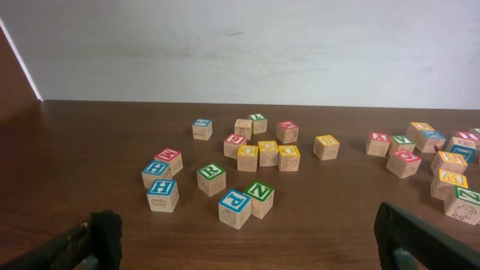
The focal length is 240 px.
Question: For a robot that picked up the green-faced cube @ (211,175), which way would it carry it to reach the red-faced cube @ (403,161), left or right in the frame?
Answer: Right.

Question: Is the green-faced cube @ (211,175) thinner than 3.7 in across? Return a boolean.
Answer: True

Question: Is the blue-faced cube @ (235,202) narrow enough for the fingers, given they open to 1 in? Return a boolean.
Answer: False

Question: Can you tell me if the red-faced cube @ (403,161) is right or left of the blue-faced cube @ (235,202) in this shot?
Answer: Right.

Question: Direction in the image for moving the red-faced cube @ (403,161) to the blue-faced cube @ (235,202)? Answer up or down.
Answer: Down.

